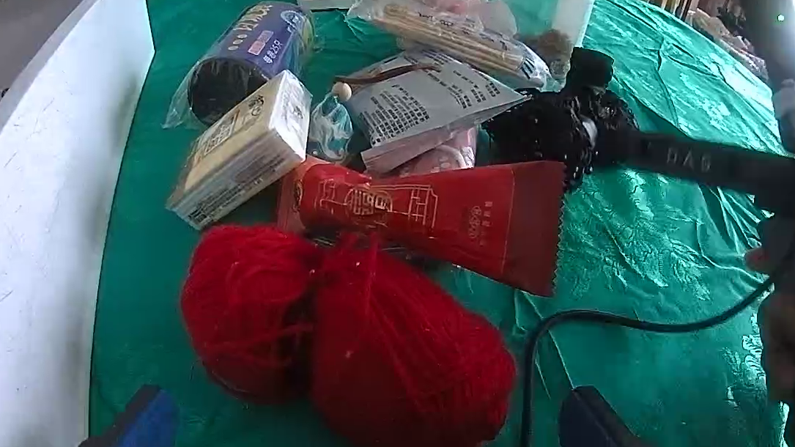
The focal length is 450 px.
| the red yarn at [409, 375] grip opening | 5cm |
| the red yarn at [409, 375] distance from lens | 12cm |
